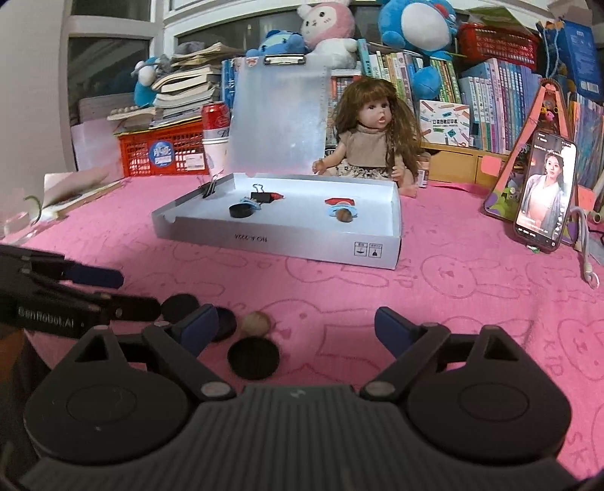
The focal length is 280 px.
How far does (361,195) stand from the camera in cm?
46.0

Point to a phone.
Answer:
(545, 196)

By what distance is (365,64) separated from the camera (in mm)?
545

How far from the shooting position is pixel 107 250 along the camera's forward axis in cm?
31.5

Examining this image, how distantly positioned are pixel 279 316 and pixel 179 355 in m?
0.149

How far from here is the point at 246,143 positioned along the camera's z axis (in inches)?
23.58

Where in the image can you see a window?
(110,64)

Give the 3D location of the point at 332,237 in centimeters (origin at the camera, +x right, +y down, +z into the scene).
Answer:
(3.1, -0.4, 26.7)

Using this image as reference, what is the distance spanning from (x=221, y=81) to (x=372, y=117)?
401 millimetres

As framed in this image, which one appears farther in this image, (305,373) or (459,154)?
(459,154)

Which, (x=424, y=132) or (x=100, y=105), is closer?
(x=424, y=132)

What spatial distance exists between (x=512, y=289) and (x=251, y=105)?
0.614 m

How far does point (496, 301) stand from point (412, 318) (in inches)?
3.69

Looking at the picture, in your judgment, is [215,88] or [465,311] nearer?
[465,311]

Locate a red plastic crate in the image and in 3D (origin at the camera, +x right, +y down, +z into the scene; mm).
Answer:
(158, 155), at (-412, -251, 725)

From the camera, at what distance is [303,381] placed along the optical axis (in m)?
0.157

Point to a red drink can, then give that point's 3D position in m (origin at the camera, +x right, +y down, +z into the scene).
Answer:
[216,115], at (-0.186, -0.282, 0.567)

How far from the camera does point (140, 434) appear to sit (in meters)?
0.037

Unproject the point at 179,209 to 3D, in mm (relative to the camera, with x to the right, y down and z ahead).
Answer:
(-173, -45, 379)

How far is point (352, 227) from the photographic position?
1.170 feet

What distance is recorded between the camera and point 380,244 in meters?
0.256
